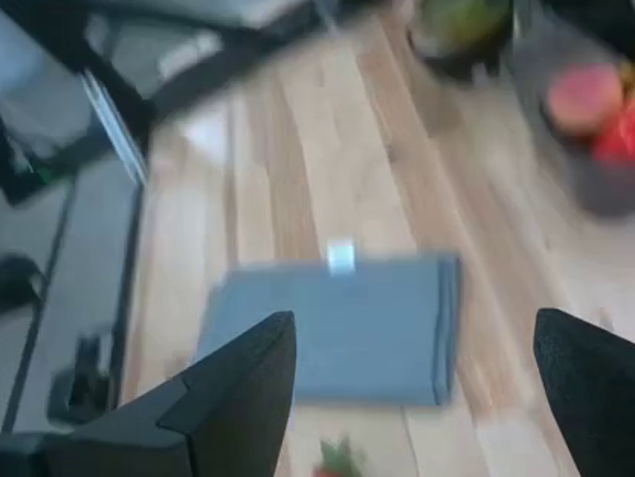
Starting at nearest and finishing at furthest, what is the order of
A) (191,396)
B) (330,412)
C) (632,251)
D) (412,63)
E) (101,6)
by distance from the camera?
(191,396), (632,251), (330,412), (412,63), (101,6)

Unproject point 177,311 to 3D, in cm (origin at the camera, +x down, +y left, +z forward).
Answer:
(7.3, 13.9, 51.8)

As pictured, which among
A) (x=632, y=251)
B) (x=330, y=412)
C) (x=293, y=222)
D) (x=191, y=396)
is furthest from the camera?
(x=293, y=222)

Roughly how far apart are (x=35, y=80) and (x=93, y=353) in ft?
13.89

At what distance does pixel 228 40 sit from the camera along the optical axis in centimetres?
67.9

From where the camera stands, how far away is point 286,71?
0.66 meters

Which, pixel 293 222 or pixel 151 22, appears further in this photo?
pixel 151 22

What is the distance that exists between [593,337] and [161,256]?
0.55m

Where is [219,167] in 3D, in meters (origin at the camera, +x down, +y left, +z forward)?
(-0.086, 0.118, 0.620)

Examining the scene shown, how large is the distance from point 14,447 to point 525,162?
1.362ft

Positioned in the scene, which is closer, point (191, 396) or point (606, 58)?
point (191, 396)

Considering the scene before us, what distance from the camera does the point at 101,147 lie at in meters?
0.79

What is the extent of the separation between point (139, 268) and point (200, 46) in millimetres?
393

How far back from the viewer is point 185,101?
74.1 centimetres

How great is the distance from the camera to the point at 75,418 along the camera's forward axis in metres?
0.45

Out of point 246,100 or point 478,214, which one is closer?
point 478,214

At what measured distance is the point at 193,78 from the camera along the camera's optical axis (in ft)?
2.45

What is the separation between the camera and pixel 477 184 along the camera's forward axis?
41.0 centimetres

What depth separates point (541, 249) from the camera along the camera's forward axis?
0.35m

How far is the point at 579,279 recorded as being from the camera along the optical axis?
1.061 ft

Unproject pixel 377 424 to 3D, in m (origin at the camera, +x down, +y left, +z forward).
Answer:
(0.131, -0.043, 0.345)

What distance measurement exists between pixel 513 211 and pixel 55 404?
0.42 metres

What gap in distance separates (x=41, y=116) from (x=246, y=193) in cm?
359.1
